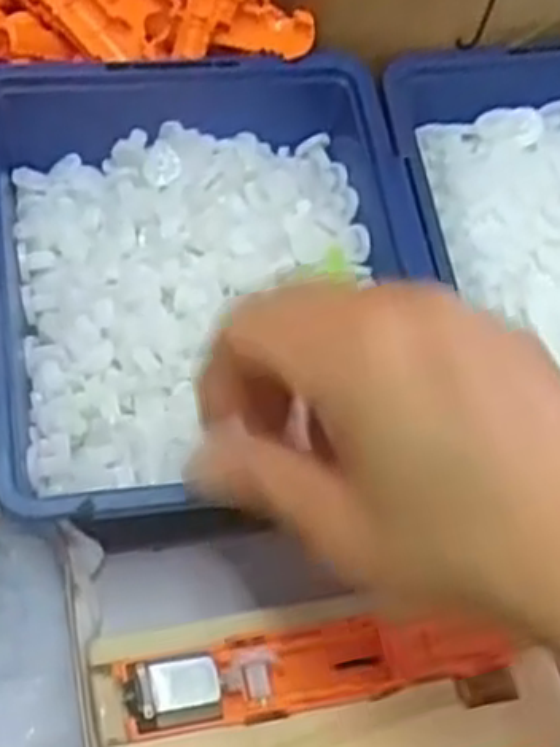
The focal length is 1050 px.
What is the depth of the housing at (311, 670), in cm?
30.9
